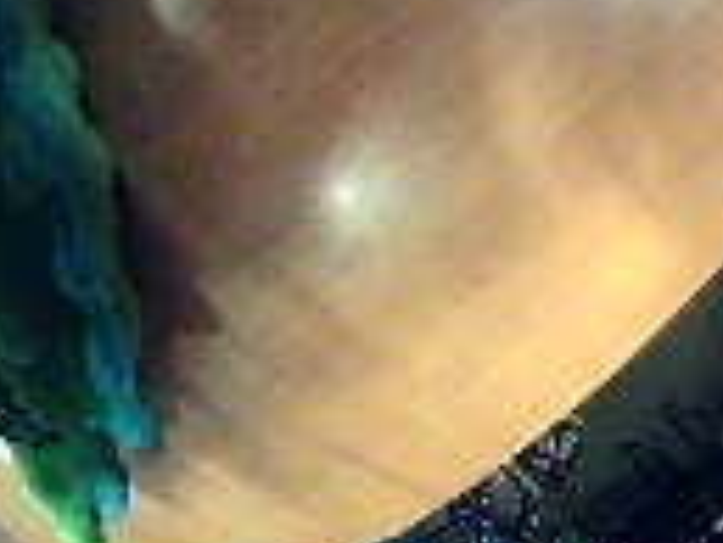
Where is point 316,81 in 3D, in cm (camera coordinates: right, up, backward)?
(-1.3, 4.3, -9.7)

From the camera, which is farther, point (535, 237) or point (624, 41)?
point (535, 237)

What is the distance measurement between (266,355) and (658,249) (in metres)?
0.129

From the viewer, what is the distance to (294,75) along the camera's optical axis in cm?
9.6

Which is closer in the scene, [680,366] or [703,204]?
[703,204]

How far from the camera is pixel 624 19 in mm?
81

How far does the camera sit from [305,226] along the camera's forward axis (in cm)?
11.5

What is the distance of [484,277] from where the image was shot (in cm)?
12.1

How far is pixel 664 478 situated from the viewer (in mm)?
1484

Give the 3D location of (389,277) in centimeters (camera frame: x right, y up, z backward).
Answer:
(0.8, -0.2, -12.1)

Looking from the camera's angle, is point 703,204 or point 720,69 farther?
point 703,204

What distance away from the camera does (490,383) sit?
141mm

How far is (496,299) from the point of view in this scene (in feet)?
0.408

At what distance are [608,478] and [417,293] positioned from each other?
1916 millimetres

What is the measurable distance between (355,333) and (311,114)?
6.3 cm

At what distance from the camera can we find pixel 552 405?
0.148m

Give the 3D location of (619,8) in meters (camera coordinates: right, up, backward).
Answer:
(0.064, 0.068, -0.079)

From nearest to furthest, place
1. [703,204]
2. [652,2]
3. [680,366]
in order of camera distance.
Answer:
[652,2] → [703,204] → [680,366]

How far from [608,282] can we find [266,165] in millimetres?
108

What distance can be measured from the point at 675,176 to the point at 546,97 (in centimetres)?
5.4

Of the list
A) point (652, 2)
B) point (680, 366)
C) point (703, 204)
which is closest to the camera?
point (652, 2)

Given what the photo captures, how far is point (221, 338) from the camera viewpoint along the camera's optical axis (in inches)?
5.28

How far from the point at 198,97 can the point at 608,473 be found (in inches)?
76.50
